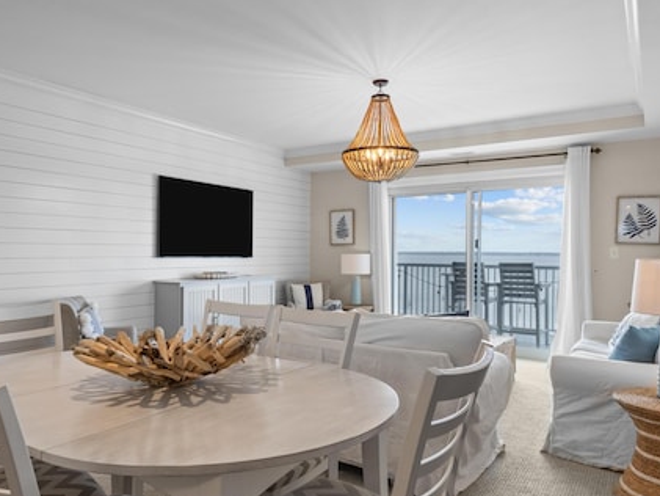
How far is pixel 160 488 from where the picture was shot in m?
1.05

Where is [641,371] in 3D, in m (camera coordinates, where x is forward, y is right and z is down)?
(2.89, 1.68, 0.66)

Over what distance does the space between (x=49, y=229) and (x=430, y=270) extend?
175 inches

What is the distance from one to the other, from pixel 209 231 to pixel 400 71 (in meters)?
2.72

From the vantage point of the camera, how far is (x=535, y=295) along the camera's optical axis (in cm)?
610

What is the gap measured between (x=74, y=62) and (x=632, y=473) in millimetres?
4108

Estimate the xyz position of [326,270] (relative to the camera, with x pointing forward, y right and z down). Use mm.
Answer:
(7015, -53, 306)

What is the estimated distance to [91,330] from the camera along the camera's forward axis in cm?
359

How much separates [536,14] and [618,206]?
119 inches

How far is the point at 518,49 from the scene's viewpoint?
343cm

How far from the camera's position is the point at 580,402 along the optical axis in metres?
2.96

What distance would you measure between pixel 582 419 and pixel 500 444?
463 millimetres

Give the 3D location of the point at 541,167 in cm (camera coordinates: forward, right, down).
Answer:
(570, 225, -86)

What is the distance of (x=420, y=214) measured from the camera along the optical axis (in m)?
6.75

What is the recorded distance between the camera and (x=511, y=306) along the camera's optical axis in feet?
20.3

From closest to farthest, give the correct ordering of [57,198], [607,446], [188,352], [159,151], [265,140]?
1. [188,352]
2. [607,446]
3. [57,198]
4. [159,151]
5. [265,140]

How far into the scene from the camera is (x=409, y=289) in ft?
22.6

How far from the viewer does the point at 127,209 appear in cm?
470

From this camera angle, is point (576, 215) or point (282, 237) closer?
point (576, 215)

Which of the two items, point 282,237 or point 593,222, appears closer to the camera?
point 593,222

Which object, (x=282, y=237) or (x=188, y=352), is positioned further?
(x=282, y=237)

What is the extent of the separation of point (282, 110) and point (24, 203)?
91.2 inches

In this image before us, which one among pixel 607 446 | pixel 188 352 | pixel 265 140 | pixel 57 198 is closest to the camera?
pixel 188 352
